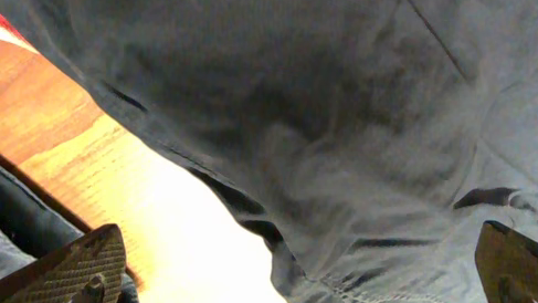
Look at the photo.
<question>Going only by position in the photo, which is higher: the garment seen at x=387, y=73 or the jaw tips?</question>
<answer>In the photo, the garment seen at x=387, y=73 appears higher than the jaw tips.</answer>
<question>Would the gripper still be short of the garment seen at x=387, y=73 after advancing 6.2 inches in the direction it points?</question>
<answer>No</answer>
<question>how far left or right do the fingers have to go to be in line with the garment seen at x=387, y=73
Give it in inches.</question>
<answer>Should be 1.5 inches right.</answer>
